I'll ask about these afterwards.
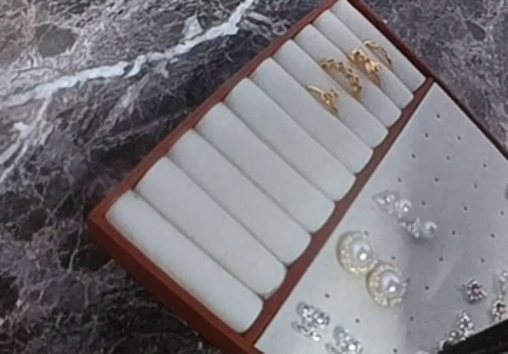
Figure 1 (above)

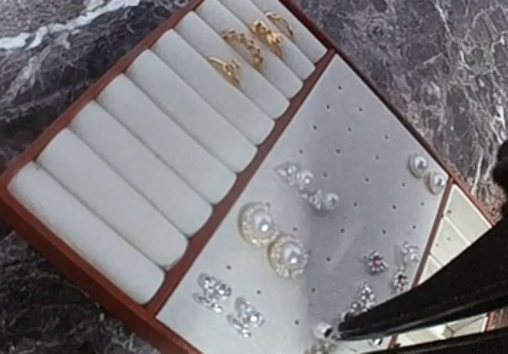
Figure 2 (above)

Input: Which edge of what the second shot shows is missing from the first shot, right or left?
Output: Right.
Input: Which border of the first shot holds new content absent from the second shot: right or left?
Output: Left.
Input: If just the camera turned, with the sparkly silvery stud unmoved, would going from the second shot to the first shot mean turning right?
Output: No.
